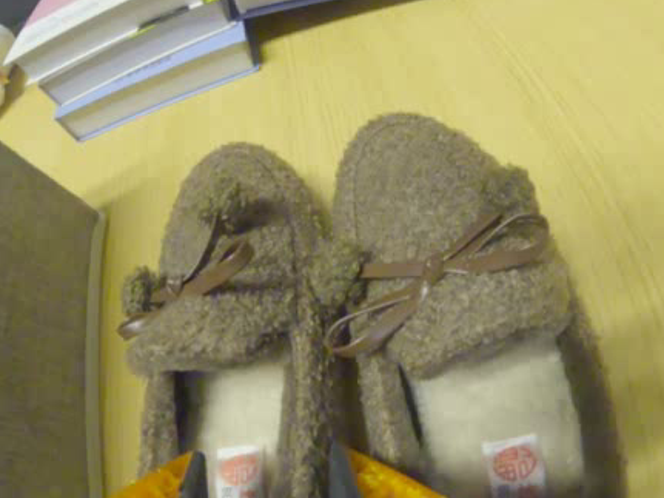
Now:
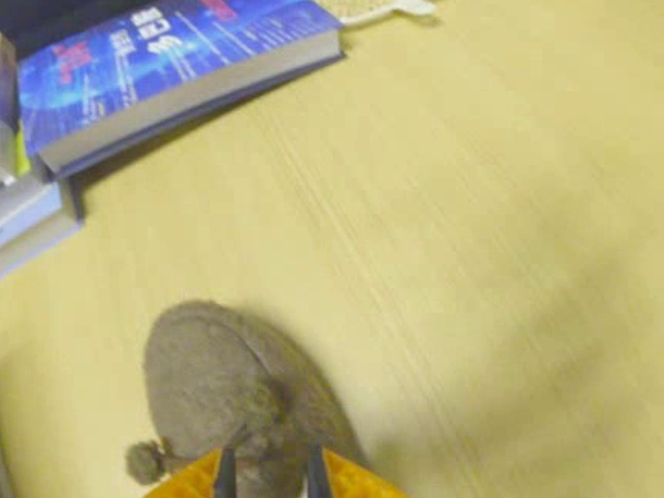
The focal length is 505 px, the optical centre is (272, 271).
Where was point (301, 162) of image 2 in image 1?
[509, 46]
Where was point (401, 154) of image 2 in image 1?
[608, 58]
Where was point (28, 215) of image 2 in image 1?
[204, 45]
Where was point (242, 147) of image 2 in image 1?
[447, 25]
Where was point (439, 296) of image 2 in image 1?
[649, 184]
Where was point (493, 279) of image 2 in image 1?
out of view
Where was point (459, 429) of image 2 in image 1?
[663, 323]
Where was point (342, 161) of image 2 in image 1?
[551, 51]
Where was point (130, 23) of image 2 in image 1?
out of view
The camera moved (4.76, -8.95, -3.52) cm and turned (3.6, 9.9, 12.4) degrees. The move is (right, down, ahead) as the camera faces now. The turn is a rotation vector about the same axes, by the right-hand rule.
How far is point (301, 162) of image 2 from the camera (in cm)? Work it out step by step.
Match in image 1: (509, 46)
Lens distortion: too large to triangulate
Depth ~ 34.1 cm
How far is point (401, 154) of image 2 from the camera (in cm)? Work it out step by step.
Match in image 1: (608, 58)
Lens distortion: too large to triangulate
Depth ~ 32.0 cm
